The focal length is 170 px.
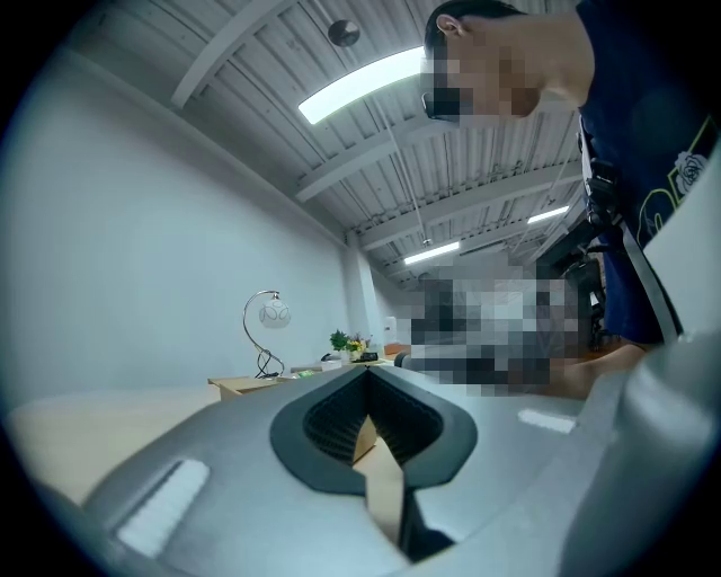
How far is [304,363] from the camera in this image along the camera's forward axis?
1478mm
